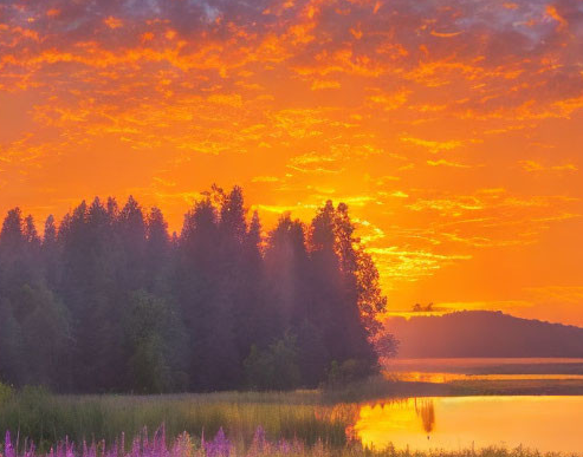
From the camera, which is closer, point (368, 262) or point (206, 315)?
point (206, 315)

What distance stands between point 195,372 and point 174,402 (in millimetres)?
30595

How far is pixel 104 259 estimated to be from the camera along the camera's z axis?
185 feet

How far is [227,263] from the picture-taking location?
63090 mm

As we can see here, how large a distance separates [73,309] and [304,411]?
37.8 metres

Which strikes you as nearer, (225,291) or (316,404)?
(316,404)

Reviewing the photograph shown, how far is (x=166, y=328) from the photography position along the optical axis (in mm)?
51002

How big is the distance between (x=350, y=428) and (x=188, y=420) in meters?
7.28

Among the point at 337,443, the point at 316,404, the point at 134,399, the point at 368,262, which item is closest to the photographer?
the point at 337,443

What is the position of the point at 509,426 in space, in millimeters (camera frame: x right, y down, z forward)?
(8036, 7439, 28861)

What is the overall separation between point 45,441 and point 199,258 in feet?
160

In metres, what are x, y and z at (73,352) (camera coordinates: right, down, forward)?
(-16.03, 9.20, 53.52)

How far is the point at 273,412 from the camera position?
71.4 feet

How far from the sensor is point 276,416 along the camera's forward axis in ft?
68.7

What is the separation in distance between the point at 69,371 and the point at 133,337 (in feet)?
21.9

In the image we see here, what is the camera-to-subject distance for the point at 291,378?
174ft

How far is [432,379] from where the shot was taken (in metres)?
70.6

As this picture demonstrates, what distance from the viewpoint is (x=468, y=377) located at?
79.8 meters

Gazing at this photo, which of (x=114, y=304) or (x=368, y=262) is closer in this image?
(x=114, y=304)

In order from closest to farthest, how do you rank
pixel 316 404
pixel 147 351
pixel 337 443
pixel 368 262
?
pixel 337 443 → pixel 316 404 → pixel 147 351 → pixel 368 262

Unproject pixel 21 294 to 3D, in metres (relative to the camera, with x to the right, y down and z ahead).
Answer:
(-20.09, 4.96, 53.78)

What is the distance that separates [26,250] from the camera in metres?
63.3

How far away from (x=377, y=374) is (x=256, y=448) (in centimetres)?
5479
